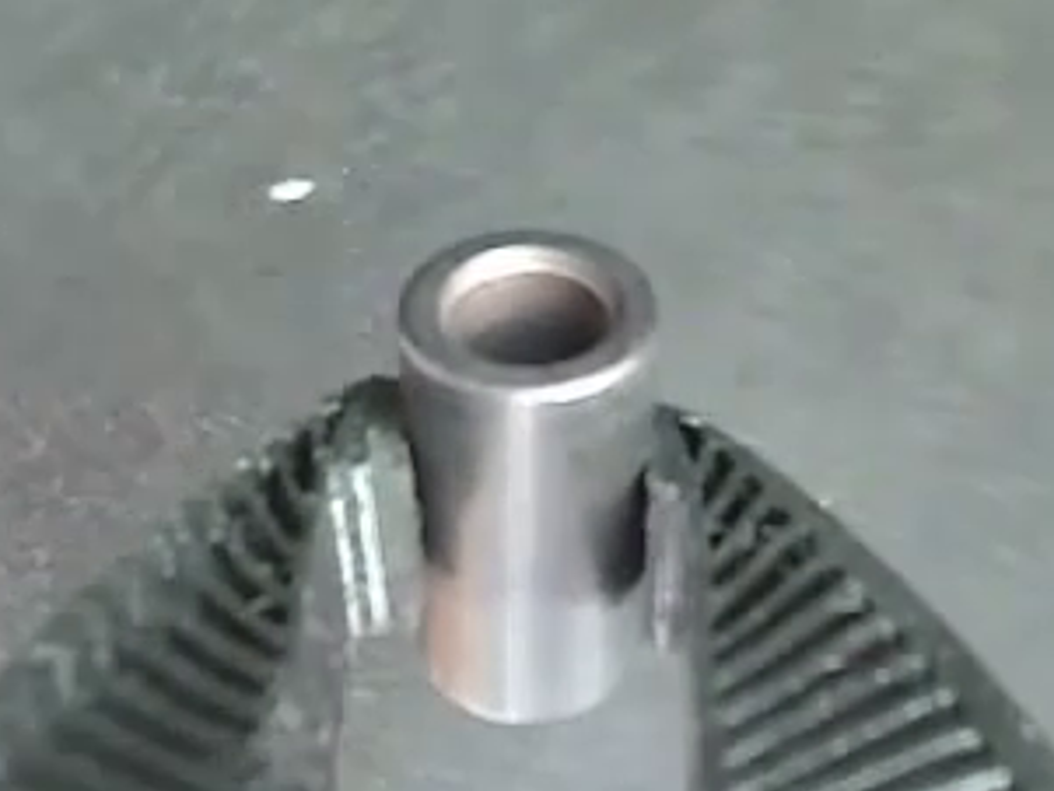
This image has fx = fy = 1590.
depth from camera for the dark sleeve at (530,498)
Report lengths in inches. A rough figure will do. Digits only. 5
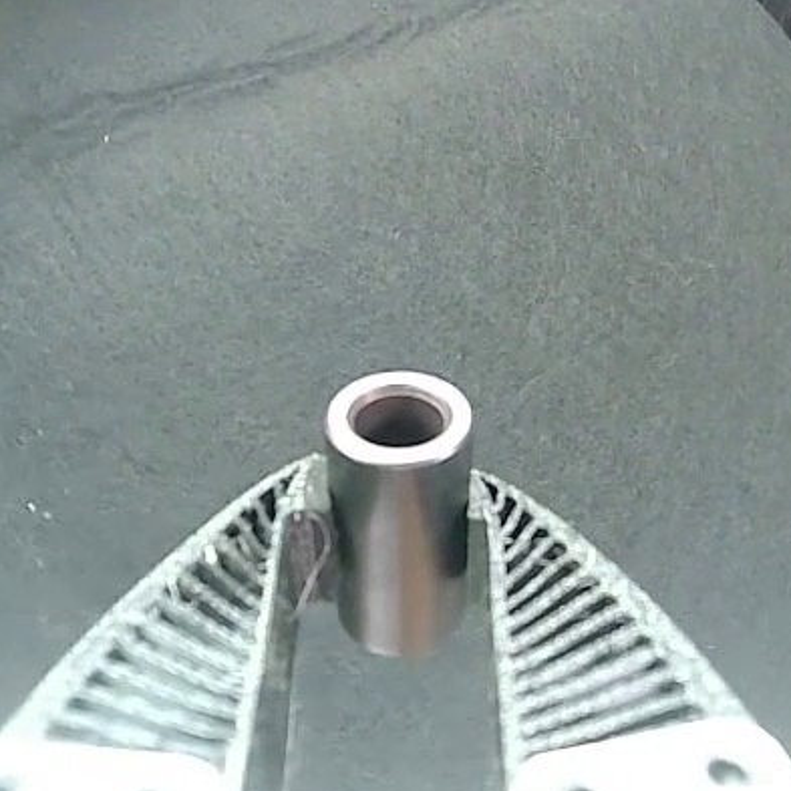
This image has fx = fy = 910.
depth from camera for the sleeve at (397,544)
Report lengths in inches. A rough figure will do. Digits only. 5
